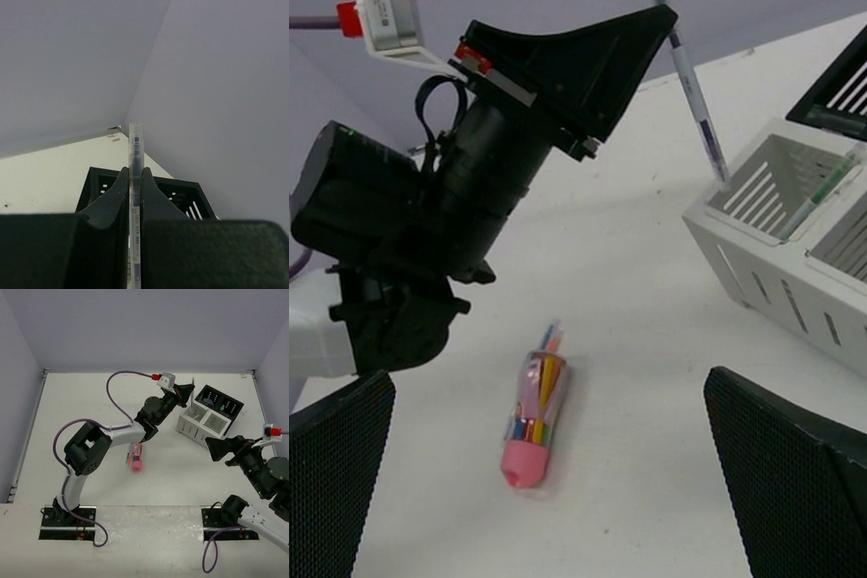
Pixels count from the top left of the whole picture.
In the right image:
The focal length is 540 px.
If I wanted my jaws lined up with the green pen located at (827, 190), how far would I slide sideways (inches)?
right: 7.5
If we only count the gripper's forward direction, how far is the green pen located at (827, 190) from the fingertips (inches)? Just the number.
8.6
